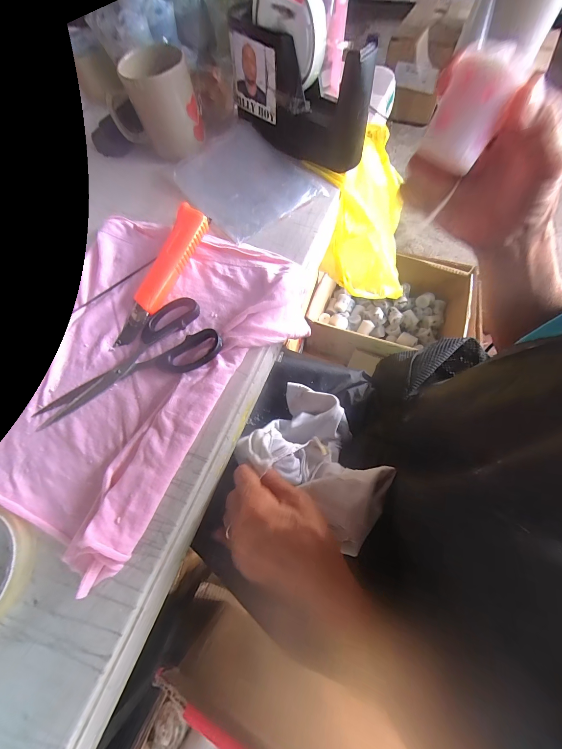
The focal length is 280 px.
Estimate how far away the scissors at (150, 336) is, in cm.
25.7
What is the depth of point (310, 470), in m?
0.26
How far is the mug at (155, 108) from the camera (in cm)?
34.5
